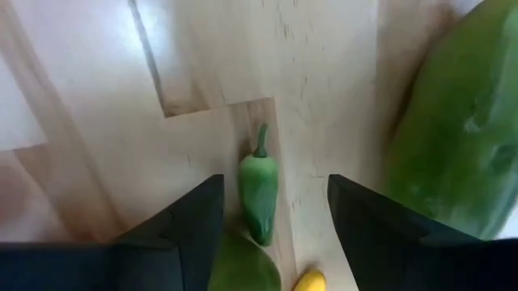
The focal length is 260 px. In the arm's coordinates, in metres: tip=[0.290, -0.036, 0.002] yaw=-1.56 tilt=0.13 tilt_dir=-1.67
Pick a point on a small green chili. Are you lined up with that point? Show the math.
Small green chili: pixel (259, 190)
Where the gripper would land: (280, 183)
Error right in the image ~ -0.010 m
Error up in the image ~ 0.000 m
Image right, in the arm's axes = (cos(yaw), sin(yaw)) = (cos(-1.56), sin(-1.56)) = (0.011, -1.000)
Image up, in the arm's axes = (-sin(yaw), cos(yaw)) = (1.000, 0.011)
Move = error right * image right + error up * image up = -0.010 * (0.011, -1.000) + 0.000 * (1.000, 0.011) = (0.000, 0.010) m
Target = tip + move = (0.290, -0.036) + (0.000, 0.010) = (0.290, -0.026) m
Distance to move = sqrt(0.000**2 + 0.010**2) = 0.010 m
Lined up (within 0.02 m)? 0.010 < 0.02, so yes
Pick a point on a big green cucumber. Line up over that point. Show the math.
Big green cucumber: pixel (461, 121)
Where the gripper would land: (280, 183)
Error right in the image ~ 0.059 m
Error up in the image ~ 0.031 m
Image right, in the arm's axes = (cos(yaw), sin(yaw)) = (cos(-1.56), sin(-1.56)) = (0.011, -1.000)
Image up, in the arm's axes = (-sin(yaw), cos(yaw)) = (1.000, 0.011)
Move = error right * image right + error up * image up = 0.059 * (0.011, -1.000) + 0.031 * (1.000, 0.011) = (0.032, -0.059) m
Target = tip + move = (0.290, -0.036) + (0.032, -0.059) = (0.322, -0.095) m
Distance to move = sqrt(0.032**2 + (-0.059)**2) = 0.067 m
Lined up before moving (within 0.02 m)? 0.067 >= 0.02, so no
